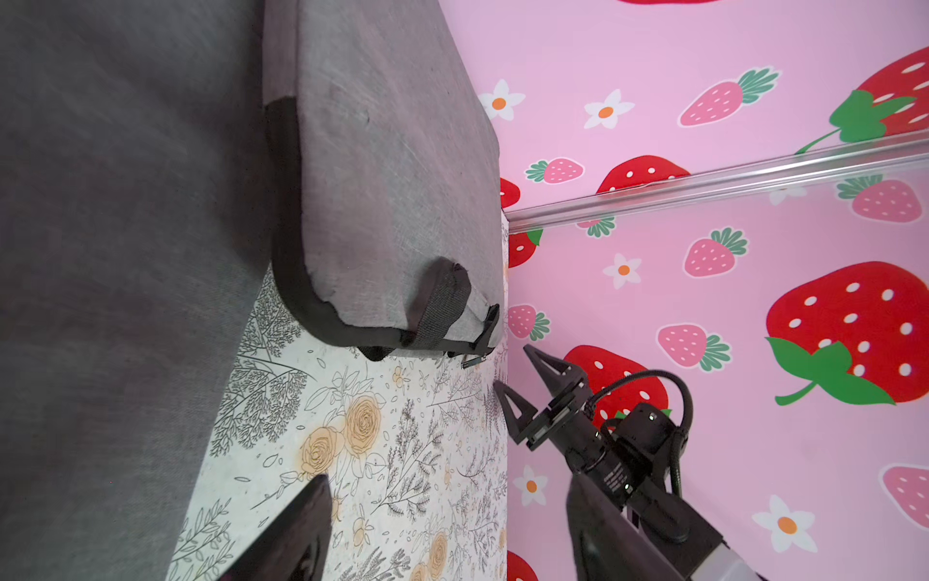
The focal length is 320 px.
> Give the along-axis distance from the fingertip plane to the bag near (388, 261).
3.9 in
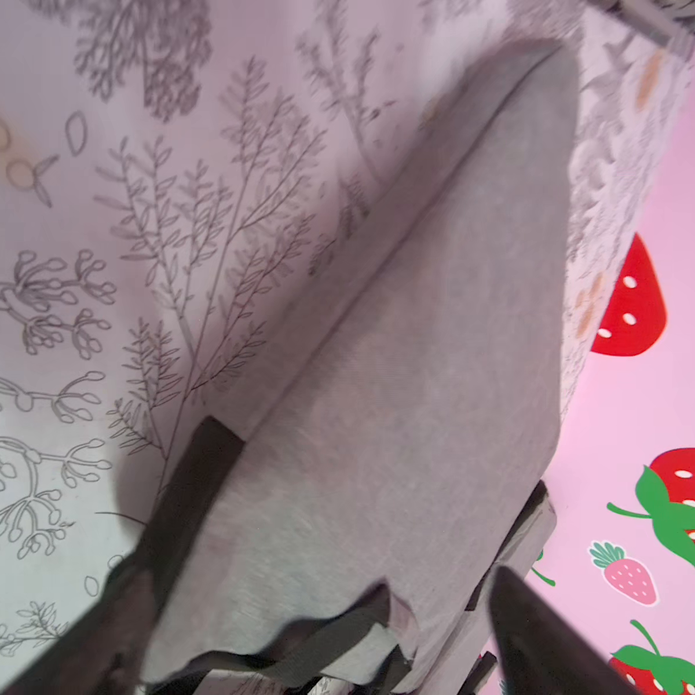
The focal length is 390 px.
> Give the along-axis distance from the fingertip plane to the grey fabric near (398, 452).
3.3 in
